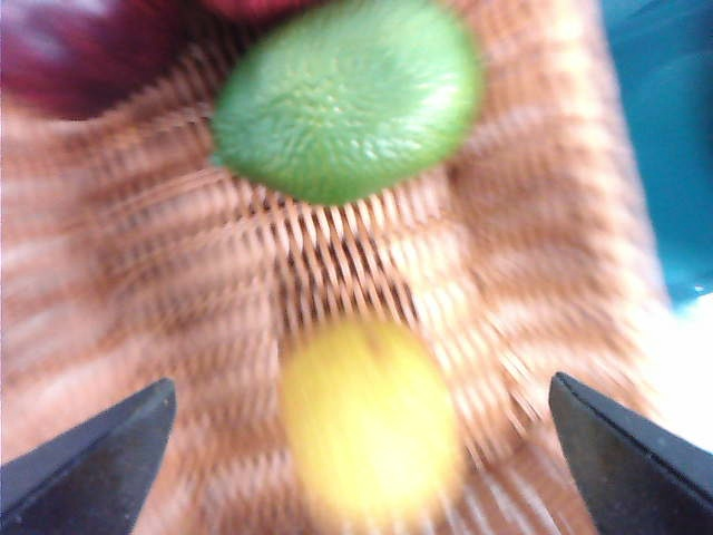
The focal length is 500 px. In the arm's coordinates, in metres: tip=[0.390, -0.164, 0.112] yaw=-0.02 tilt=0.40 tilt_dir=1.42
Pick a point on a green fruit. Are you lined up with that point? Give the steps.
Green fruit: at (347, 100)
Going straight down, the gripper lands at: (362, 367)
Offset right in the picture ≈ -0.005 m
Offset up in the picture ≈ 0.078 m
Picture right, in the arm's axes = (cos(yaw), sin(yaw)) = (cos(-0.02), sin(-0.02)) = (1.000, -0.020)
Picture up, in the arm's axes = (-sin(yaw), cos(yaw)) = (0.020, 1.000)
Move = offset right * picture right + offset up * picture up = -0.005 * (1.000, -0.020) + 0.078 * (0.020, 1.000) = (-0.003, 0.078) m
New position = tip + move = (0.390, -0.164) + (-0.003, 0.078) = (0.387, -0.086) m
Length of the move = sqrt((-0.003)^2 + 0.078^2) = 0.078 m
Lined up (within 0.02 m)? 0.078 >= 0.02, so no
